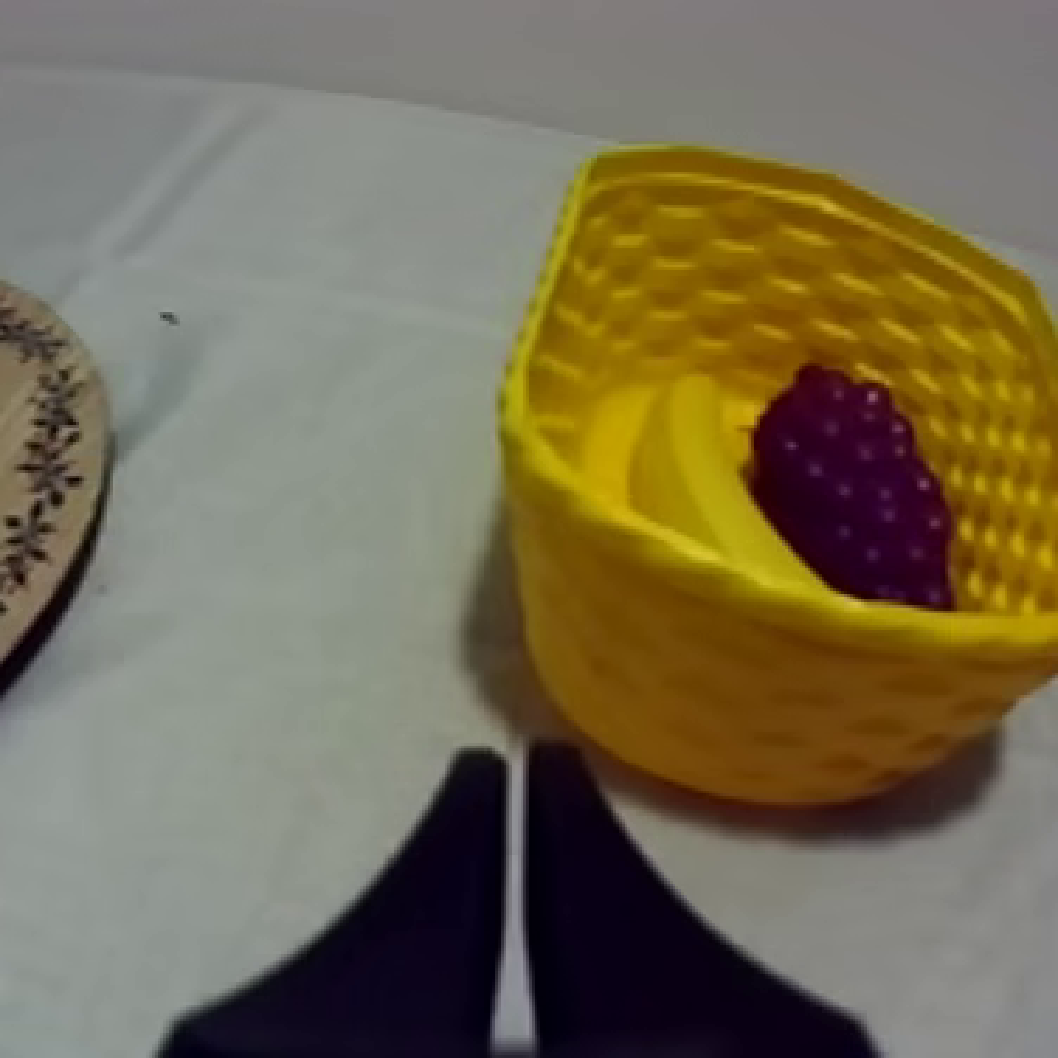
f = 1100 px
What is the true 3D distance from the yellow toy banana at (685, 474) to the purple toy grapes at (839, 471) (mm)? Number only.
55
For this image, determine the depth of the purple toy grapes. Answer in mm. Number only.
372
